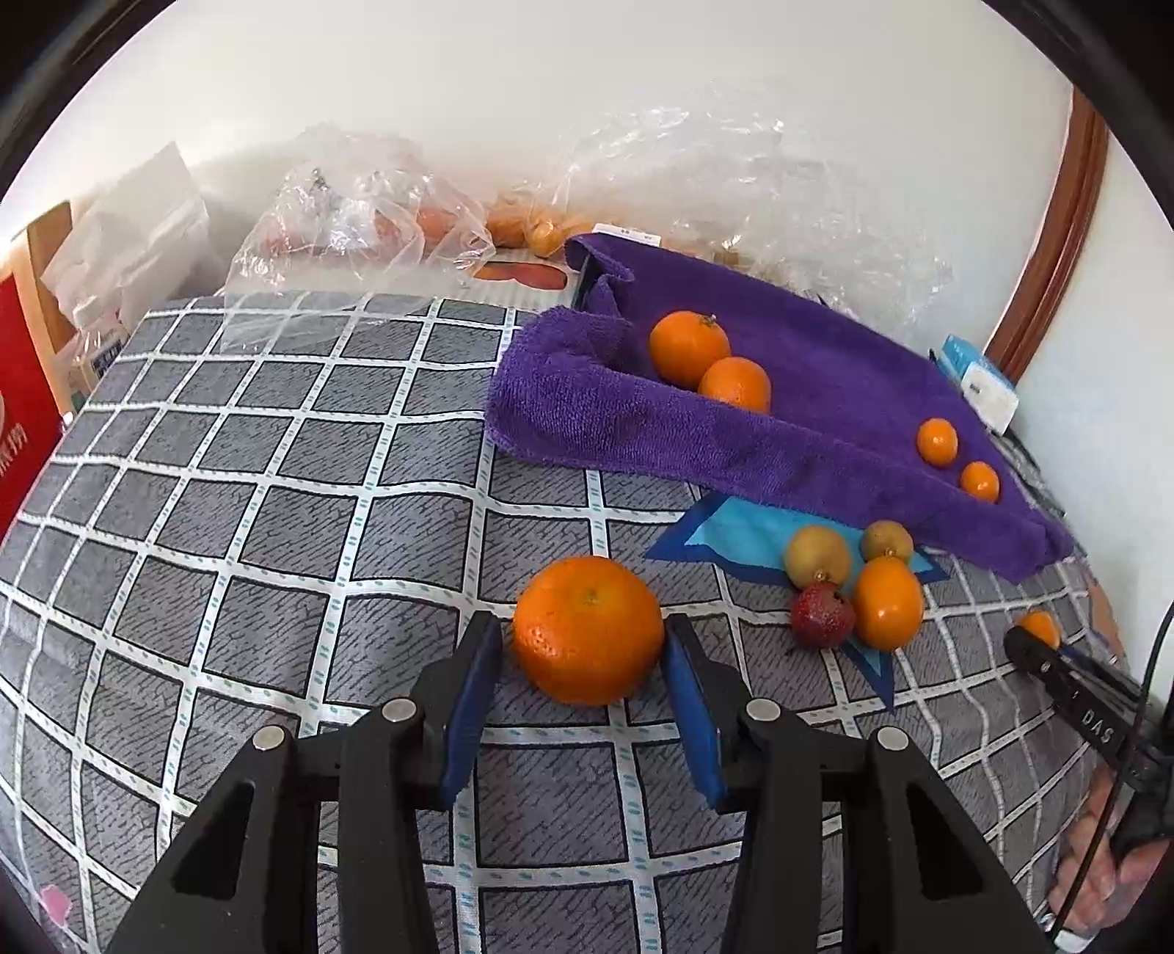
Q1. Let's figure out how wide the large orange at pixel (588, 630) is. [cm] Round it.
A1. 4

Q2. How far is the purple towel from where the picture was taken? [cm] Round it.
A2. 15

